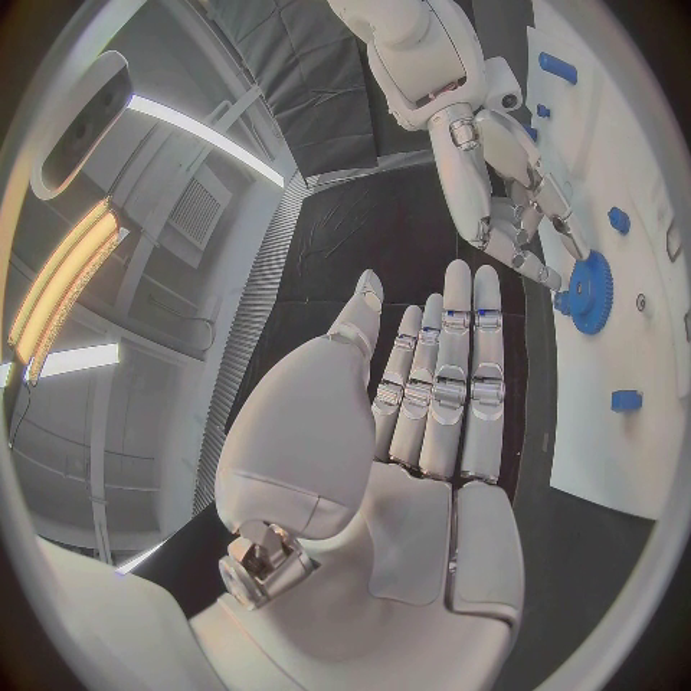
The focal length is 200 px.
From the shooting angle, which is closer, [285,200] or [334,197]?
[334,197]

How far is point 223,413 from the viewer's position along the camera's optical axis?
1265 mm

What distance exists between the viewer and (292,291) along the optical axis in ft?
3.747

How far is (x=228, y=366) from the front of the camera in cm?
138.1

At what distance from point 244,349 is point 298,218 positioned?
877 millimetres

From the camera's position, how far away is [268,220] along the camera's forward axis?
5.523 ft

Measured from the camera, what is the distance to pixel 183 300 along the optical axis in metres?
1.455

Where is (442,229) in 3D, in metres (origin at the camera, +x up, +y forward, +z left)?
(0.416, 0.743, -0.410)

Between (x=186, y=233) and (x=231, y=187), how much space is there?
2.168 ft

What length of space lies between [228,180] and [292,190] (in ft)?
2.879

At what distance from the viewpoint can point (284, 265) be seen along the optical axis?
125.8 centimetres

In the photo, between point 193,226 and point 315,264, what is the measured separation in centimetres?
145.2

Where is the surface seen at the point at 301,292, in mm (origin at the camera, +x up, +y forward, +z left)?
(255, 1093, 274)

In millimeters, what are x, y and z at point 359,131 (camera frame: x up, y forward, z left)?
(1010, 879, -59)

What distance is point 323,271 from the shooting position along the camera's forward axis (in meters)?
1.046

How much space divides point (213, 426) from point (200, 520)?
92.8 centimetres

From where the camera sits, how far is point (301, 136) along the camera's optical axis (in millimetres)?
935

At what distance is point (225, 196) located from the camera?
160.8cm

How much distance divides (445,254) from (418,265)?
0.401ft

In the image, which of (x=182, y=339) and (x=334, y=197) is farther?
(x=182, y=339)

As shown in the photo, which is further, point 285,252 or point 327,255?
point 285,252
